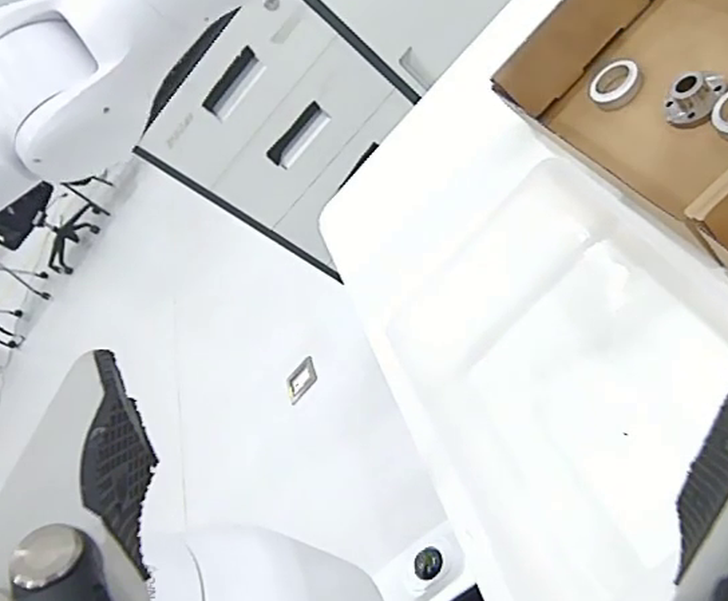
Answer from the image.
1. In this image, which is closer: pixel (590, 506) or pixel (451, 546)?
pixel (590, 506)
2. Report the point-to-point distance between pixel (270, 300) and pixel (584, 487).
about 2244 mm
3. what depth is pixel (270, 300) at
about 2609 mm
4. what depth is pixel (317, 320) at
about 2259 mm
